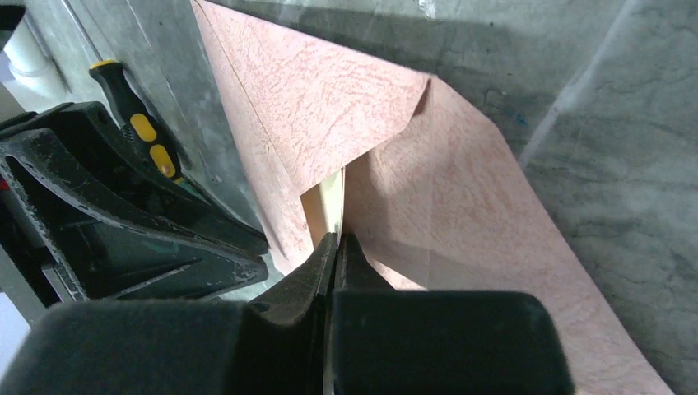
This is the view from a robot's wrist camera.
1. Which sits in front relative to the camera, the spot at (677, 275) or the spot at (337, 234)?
the spot at (677, 275)
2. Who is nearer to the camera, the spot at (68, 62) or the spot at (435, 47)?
the spot at (435, 47)
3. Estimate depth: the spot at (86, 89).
32.1 centimeters
